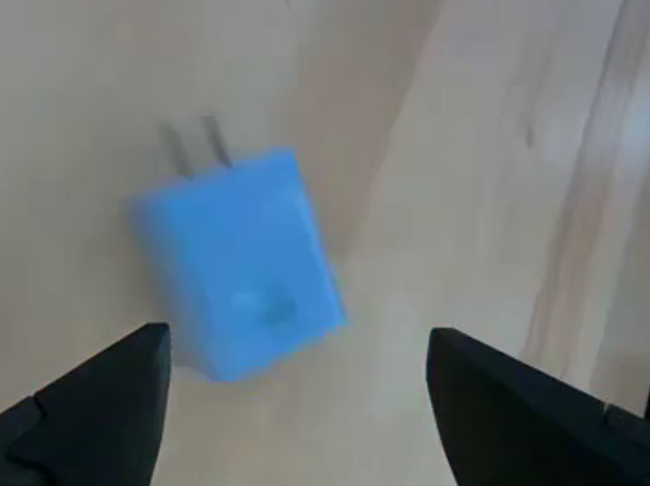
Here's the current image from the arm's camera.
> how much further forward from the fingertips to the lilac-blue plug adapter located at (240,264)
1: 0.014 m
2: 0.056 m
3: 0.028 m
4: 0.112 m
2
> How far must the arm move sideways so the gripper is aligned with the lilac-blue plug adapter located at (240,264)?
0.011 m left
